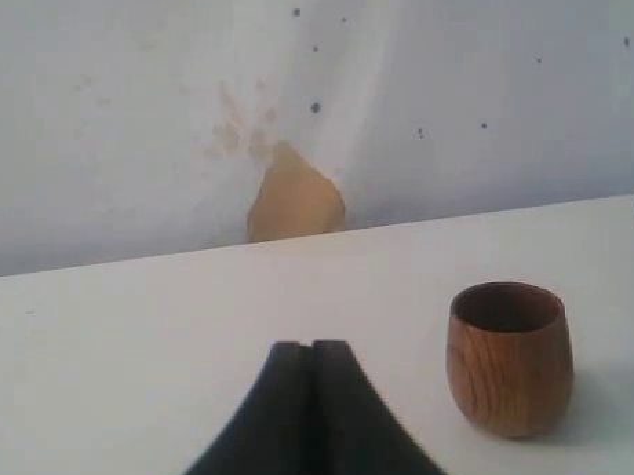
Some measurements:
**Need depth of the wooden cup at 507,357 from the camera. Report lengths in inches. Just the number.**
15.5

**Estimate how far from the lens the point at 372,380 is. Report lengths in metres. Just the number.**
0.504

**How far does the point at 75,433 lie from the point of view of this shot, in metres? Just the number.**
0.484

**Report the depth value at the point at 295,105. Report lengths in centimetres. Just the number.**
73.5

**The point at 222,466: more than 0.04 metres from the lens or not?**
yep

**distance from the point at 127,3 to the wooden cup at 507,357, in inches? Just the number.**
20.4

